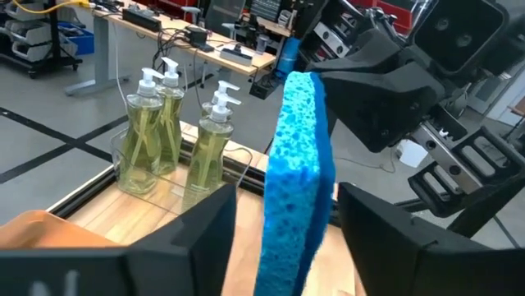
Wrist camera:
The gap between the jaw tips and the blue sponge is about 0.04 m.
